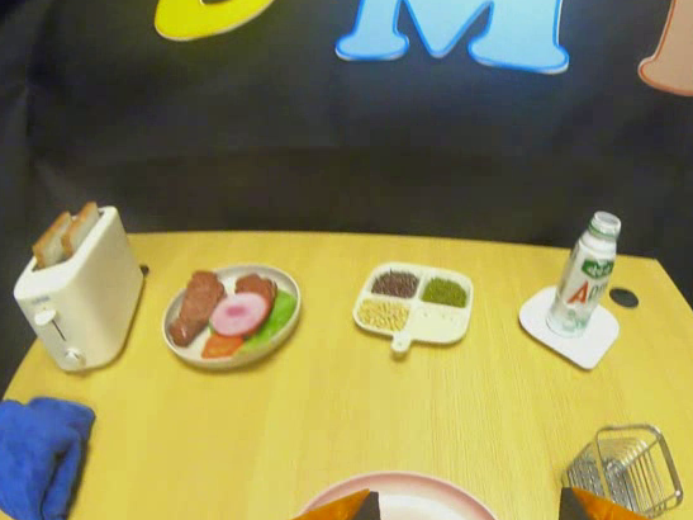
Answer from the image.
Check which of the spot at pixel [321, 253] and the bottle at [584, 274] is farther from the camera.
I think the spot at pixel [321, 253].

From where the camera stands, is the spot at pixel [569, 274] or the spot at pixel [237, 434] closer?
Pretty sure it's the spot at pixel [237, 434].

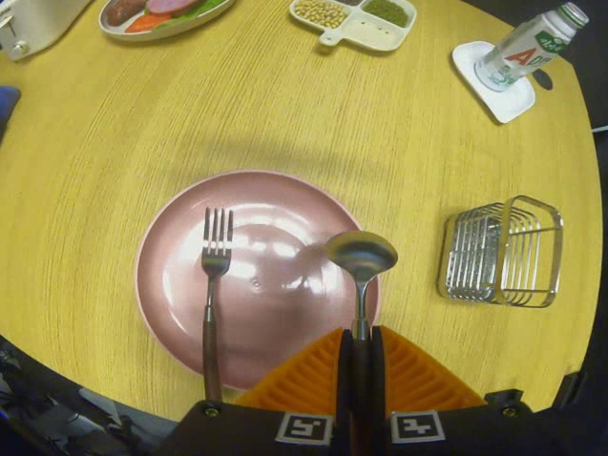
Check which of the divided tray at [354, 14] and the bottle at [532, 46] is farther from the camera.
I think the divided tray.

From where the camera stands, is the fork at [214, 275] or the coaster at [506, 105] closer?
Pretty sure it's the fork.

